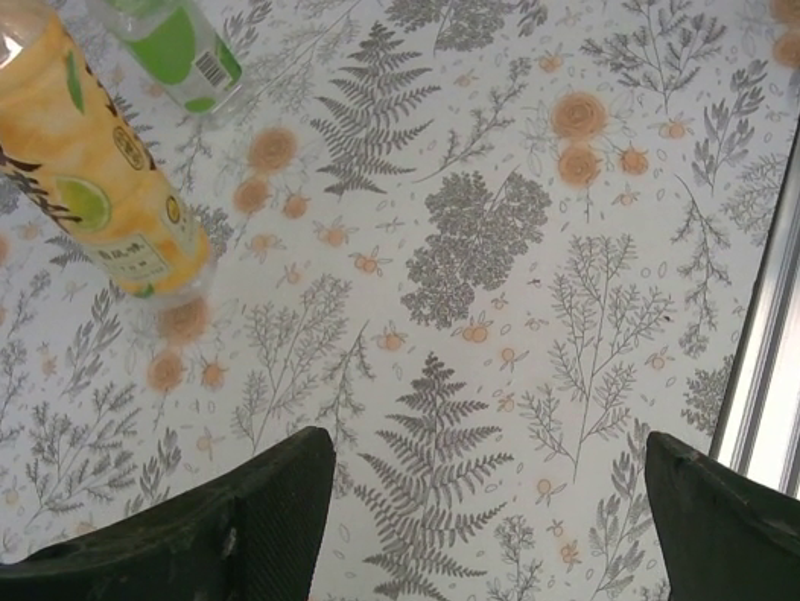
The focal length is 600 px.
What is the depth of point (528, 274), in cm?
41.0
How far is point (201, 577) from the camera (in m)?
0.08
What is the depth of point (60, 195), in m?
0.29
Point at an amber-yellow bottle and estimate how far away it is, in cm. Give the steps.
Pixel: (72, 152)
Edges: (29, 196), (129, 127)
Size in pixels = √((129 − 29)² + (196 − 127)²) = 121 px
True size ≈ 5.7 cm
Distance = focal length × true size / size in pixels = 600 × 5.7 / 121 = 28.3 cm
